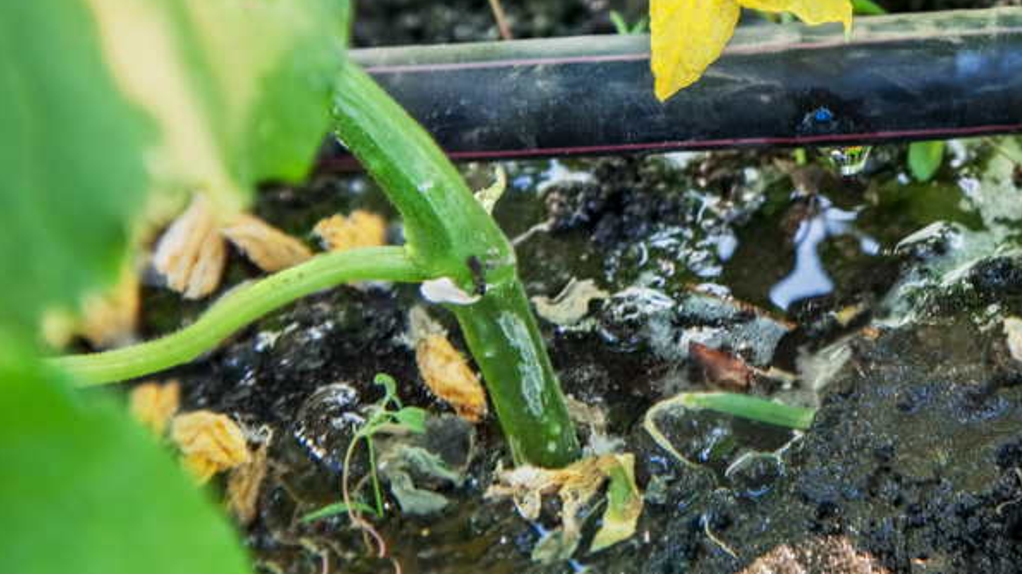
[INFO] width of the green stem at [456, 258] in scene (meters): 0.011
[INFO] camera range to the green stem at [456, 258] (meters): 0.294
